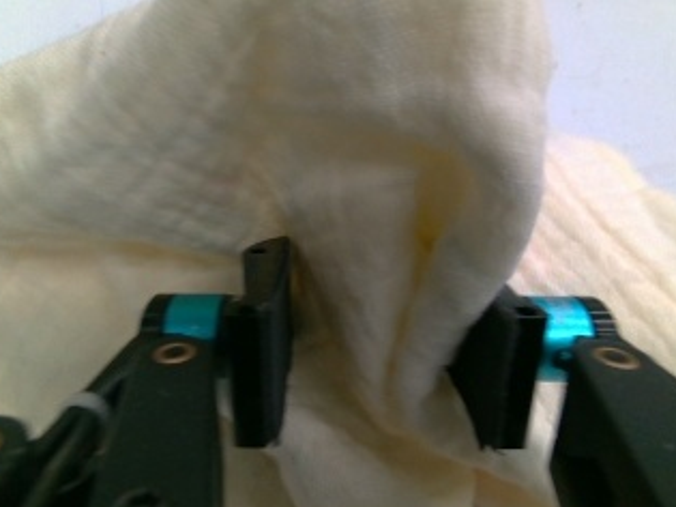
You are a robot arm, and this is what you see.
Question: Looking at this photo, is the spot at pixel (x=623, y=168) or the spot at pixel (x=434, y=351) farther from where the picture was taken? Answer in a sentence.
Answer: Of the two, the spot at pixel (x=623, y=168) and the spot at pixel (x=434, y=351), the farther is the spot at pixel (x=623, y=168).

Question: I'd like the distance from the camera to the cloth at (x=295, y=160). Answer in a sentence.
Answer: Measured from the camera, the cloth at (x=295, y=160) is 9.9 centimetres away.

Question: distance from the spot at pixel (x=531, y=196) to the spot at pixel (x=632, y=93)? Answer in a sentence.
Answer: Measured in 3D, the distance from the spot at pixel (x=531, y=196) to the spot at pixel (x=632, y=93) is 16.7 centimetres.

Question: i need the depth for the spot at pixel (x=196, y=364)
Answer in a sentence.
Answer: The spot at pixel (x=196, y=364) sits 6.6 centimetres from the camera.

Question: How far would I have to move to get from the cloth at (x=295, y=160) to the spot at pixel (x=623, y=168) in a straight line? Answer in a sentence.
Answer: The segment joining the cloth at (x=295, y=160) and the spot at pixel (x=623, y=168) has a length of 14.0 centimetres.

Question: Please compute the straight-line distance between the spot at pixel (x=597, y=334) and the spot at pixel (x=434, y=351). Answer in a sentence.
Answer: The distance from the spot at pixel (x=597, y=334) to the spot at pixel (x=434, y=351) is 2.8 centimetres.

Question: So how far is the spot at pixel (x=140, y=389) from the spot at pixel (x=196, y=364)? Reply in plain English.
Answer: Straight-line distance, the spot at pixel (x=140, y=389) to the spot at pixel (x=196, y=364): 0.8 centimetres.

